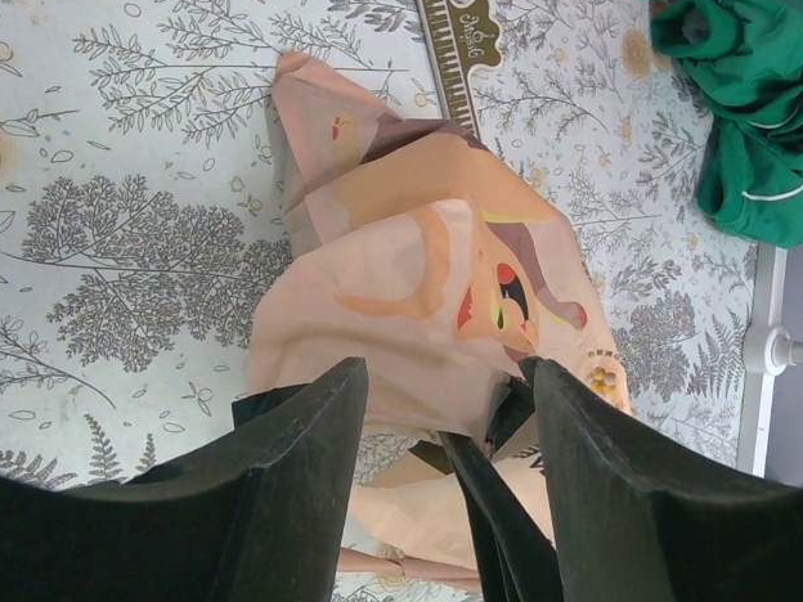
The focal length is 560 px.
Determine whether the ruler-like strip is within 60 centimetres of the end-effector fingertips. Write 1 for yes and 0 for no.
Answer:
1
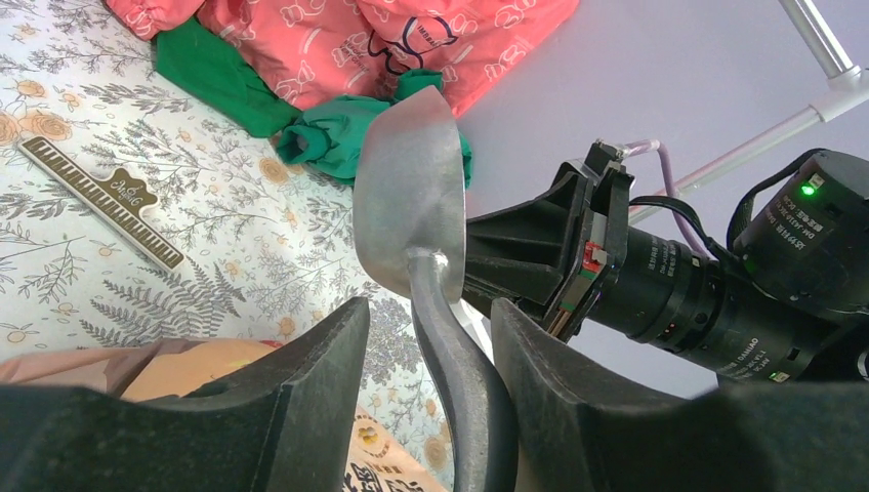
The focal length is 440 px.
Determine whether the ruler-like strip is within 20 centimetres of the end-effector fingertips. Write 1 for yes and 0 for no.
Answer:
0
